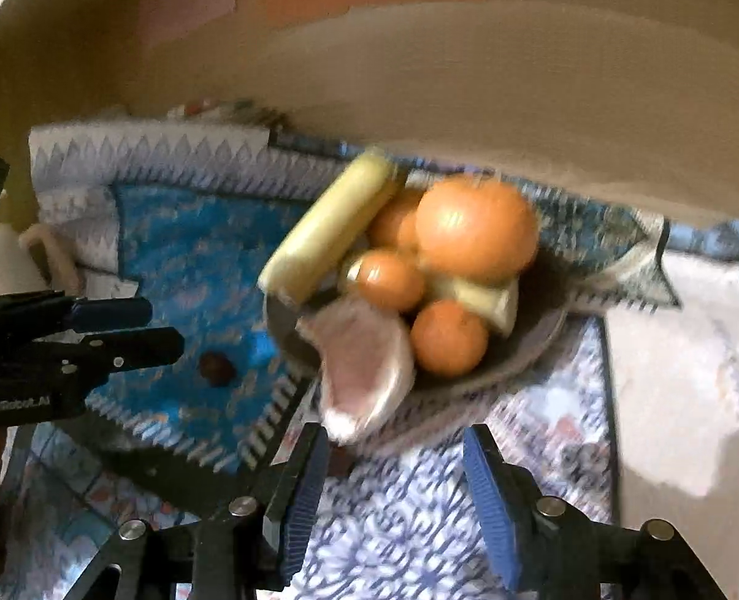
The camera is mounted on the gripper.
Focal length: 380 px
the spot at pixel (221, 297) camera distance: 0.284 metres.
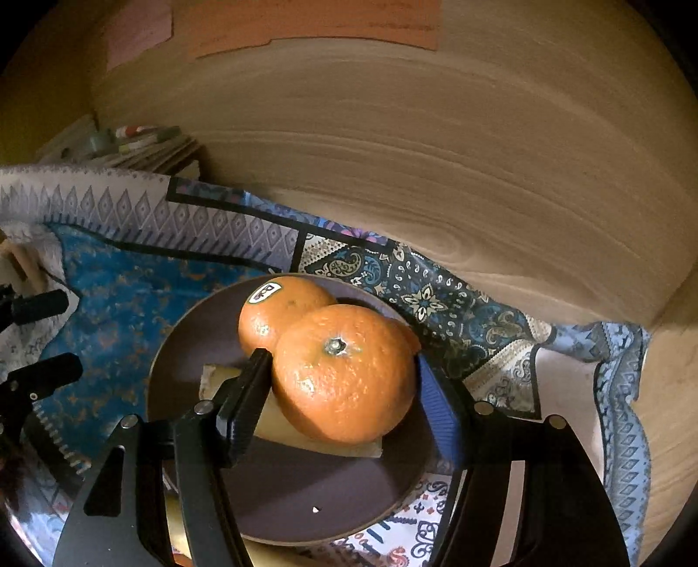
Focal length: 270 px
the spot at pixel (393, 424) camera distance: 0.097 metres.
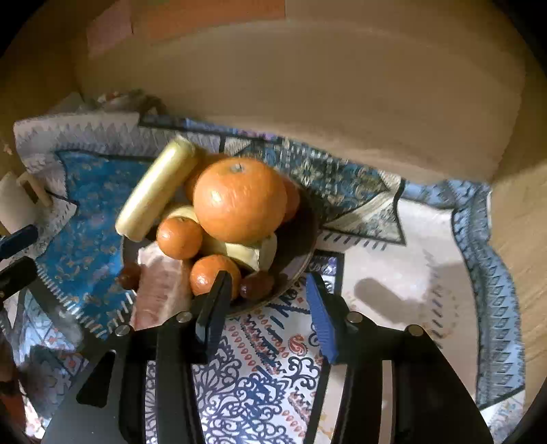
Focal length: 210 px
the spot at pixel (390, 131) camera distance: 0.204 metres.
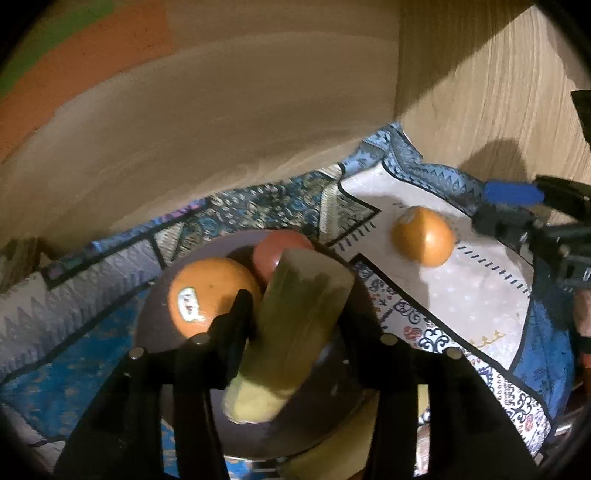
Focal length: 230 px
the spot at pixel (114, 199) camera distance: 0.168 metres.
